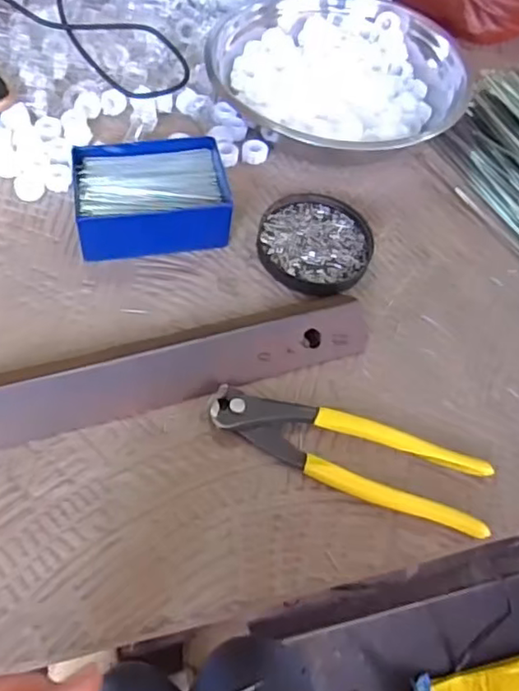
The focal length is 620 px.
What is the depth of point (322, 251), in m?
0.47
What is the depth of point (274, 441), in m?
0.36
